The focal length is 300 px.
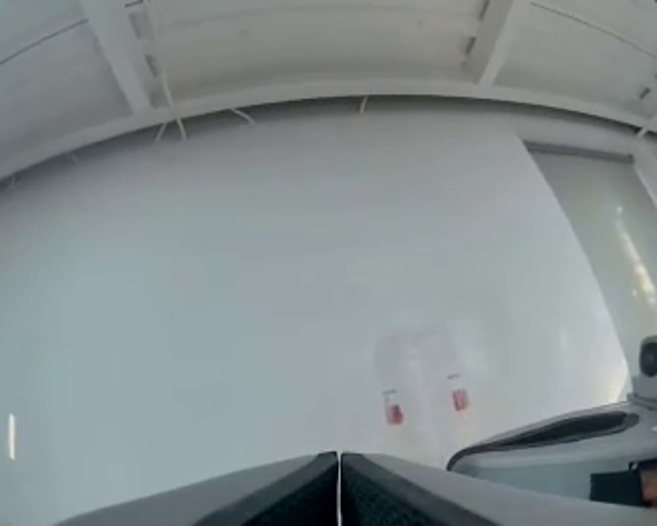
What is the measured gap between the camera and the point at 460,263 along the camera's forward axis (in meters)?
1.353

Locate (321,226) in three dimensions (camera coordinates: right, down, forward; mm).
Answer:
(-33, -170, 1420)

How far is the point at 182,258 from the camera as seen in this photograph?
133.4 centimetres

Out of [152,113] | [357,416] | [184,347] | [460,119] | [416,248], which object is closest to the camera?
[357,416]

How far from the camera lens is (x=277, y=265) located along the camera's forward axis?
1324 mm

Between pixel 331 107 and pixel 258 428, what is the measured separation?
5.896 ft

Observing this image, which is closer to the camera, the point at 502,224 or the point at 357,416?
the point at 357,416

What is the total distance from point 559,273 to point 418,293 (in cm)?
81.9

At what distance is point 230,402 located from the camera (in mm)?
1056

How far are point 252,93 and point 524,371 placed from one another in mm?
2027

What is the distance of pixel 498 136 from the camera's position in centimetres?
180.5

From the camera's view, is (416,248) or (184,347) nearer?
(184,347)

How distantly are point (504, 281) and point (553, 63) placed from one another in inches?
70.37

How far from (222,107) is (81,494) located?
2102 millimetres

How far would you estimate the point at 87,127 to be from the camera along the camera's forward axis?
1615 millimetres

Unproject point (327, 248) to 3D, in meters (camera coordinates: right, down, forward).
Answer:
(-0.005, -0.064, 1.367)

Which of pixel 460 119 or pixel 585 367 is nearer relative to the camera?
pixel 585 367

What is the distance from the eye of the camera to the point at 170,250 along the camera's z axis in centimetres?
135.4

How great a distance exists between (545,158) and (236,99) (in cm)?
217.5

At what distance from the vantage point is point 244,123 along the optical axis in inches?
68.93

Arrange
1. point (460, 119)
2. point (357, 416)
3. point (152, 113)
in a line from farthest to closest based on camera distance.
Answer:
point (460, 119) → point (152, 113) → point (357, 416)

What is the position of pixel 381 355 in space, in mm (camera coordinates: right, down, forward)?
(169, 291, 918)

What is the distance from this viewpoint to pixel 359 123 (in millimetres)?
1762
